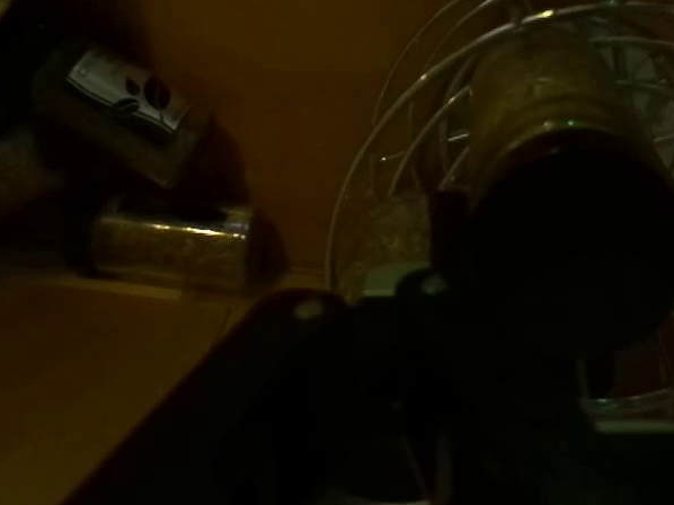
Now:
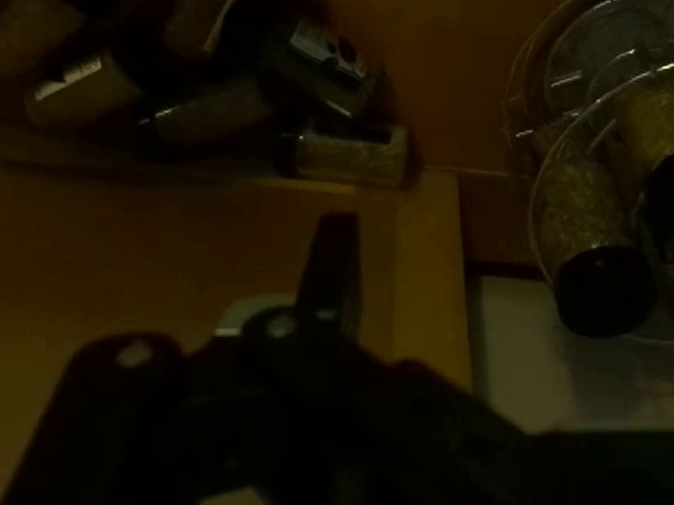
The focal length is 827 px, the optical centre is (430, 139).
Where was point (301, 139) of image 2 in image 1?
[103, 221]
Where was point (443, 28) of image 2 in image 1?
[301, 71]
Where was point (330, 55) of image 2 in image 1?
[128, 96]
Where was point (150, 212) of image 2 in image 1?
out of view
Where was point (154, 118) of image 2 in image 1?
out of view
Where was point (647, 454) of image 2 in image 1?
on the gripper
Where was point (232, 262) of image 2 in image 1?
out of view
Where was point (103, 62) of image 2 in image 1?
out of view
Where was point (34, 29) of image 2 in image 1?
out of view
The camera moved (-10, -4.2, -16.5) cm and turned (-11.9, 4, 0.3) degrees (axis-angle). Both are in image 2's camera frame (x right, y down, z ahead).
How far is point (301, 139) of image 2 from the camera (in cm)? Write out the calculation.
Same point in image 1: (103, 221)
Lens distortion: small
With the camera's turn undone = (103, 221) rotated by (11.9, -4, -0.3) degrees = (34, 50)
Shift in x = 34 − 301 = -267 px
Pixels from centre = 34 − 430 = -396 px
Depth = (focal length × move right − pixels from centre × move ahead) ÷ shift = (827 × (-10) − (-396) × (-16.5)) ÷ (-267) = (-8270 − 6534) ÷ (-267) = -14804 ÷ (-267) = 55.4 cm
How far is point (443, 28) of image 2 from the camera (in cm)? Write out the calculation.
Same point in image 1: (301, 71)
Lens distortion: small
With the camera's turn undone = (301, 71) rotated by (11.9, -4, -0.3) degrees = (234, -109)
Shift in x = 234 − 443 = -209 px
Pixels from centre = 234 − 430 = -196 px
Depth = (focal length × move right − pixels from centre × move ahead) ÷ shift = (827 × (-10) − (-196) × (-16.5)) ÷ (-209) = (-8270 − 3234) ÷ (-209) = -11504 ÷ (-209) = 55.0 cm
